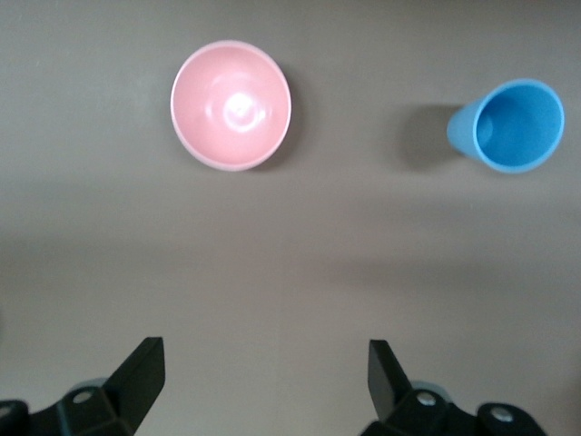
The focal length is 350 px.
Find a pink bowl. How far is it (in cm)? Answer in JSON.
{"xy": [231, 95], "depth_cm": 42.3}
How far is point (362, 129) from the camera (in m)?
0.437
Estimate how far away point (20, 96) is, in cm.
45.0
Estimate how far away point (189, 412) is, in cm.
54.6
